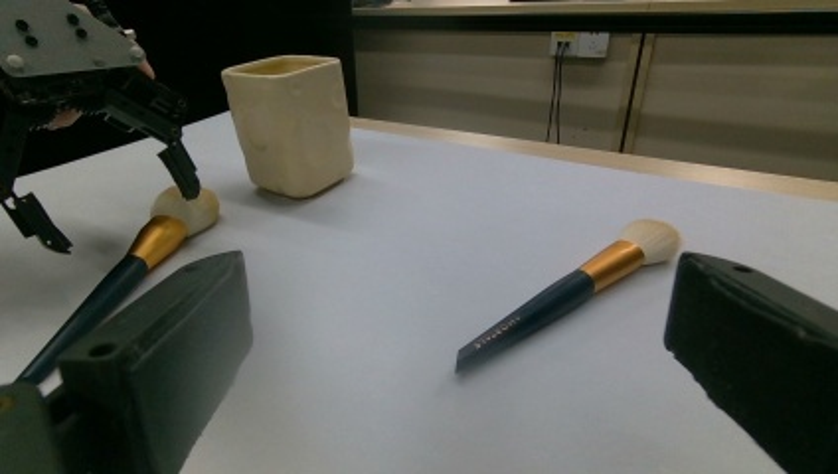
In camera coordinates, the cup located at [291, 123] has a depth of 34.4 centimetres.
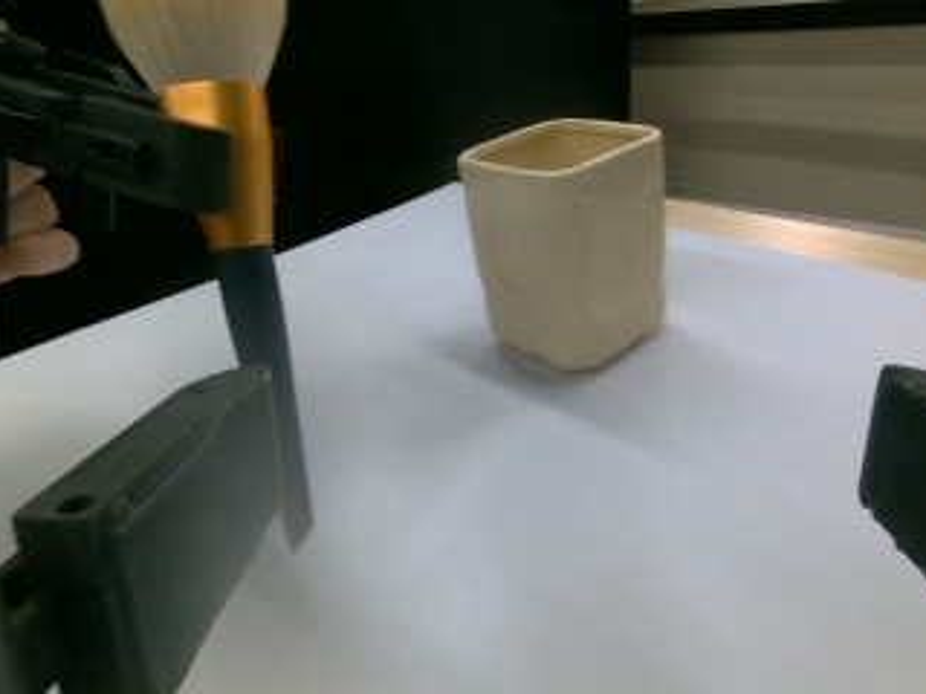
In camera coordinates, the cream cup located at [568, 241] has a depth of 28.2 centimetres.
